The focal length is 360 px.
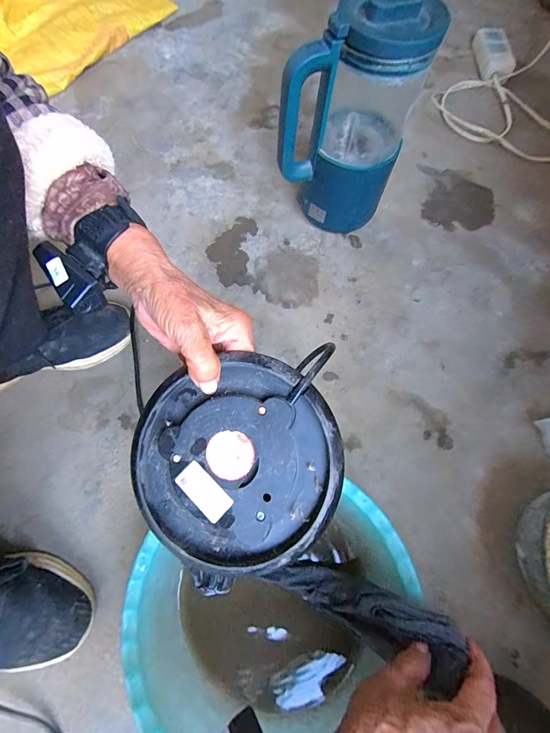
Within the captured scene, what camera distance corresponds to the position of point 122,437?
47.6 centimetres

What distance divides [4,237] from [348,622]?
44.3 centimetres

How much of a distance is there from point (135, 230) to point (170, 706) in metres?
0.423

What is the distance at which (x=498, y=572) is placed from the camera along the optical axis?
446 millimetres

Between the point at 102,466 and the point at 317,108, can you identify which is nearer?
the point at 317,108

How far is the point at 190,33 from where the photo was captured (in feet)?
2.485

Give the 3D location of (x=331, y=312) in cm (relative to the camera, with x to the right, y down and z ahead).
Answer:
(8.2, -8.5, 54.1)

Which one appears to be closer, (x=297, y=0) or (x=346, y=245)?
(x=346, y=245)

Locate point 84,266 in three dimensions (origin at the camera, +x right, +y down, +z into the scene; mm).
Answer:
(-159, -84, 278)

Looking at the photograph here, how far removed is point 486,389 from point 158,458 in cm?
44.5

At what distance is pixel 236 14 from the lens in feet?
2.597

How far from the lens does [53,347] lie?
1.452ft

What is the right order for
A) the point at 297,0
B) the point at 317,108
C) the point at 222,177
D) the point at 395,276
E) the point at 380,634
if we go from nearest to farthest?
the point at 380,634
the point at 317,108
the point at 395,276
the point at 222,177
the point at 297,0

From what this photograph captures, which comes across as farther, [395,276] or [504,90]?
[504,90]

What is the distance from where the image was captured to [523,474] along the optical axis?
0.483m

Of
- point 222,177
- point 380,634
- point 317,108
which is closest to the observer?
point 380,634

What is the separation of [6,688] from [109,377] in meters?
0.345

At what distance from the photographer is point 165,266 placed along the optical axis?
26.9 cm

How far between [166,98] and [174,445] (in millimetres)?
767

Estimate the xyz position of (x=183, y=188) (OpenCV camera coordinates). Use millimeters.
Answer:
(-169, -327, 607)

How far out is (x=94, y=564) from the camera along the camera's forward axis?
43.0 cm

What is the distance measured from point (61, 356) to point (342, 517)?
40.1 centimetres

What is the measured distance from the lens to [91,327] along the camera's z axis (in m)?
0.465
